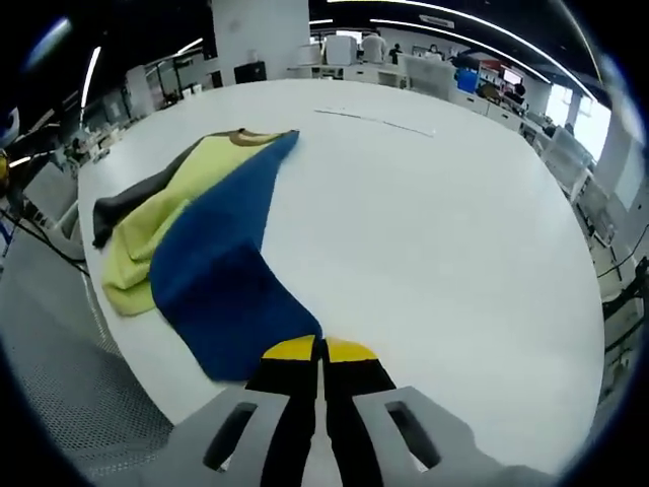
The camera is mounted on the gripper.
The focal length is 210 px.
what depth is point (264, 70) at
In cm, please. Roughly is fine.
203
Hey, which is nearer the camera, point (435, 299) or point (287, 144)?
point (435, 299)
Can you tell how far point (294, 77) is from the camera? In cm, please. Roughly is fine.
232
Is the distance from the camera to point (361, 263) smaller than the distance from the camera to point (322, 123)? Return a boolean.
True
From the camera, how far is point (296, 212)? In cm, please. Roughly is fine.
22
